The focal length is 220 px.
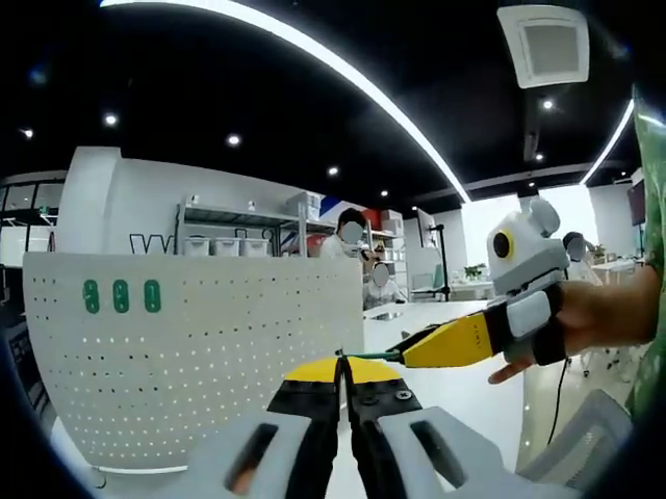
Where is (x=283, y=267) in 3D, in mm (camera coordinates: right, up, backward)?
(-98, -23, -385)

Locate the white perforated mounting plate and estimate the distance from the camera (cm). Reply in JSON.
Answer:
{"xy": [198, 353], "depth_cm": 25.1}

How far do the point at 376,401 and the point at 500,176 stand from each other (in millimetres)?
5563

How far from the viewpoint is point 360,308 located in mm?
533

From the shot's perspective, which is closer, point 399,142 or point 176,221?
point 176,221

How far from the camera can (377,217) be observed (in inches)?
203.68

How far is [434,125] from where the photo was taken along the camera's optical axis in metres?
2.523

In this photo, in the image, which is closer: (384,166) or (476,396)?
(476,396)

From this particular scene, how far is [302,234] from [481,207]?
187.64 inches

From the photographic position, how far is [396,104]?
1.648 meters

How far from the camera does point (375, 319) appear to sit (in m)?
1.457

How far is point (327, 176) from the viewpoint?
382.5 centimetres

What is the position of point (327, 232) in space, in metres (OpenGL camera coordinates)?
(-0.187, 0.375, -3.652)

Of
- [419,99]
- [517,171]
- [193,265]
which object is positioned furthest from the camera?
[517,171]

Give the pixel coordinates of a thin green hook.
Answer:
[366, 356]

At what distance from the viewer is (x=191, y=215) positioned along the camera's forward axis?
1.957 meters

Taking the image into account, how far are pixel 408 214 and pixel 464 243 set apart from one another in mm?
1734

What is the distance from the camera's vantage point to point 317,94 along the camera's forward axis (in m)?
1.987

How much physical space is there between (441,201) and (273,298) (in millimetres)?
5769
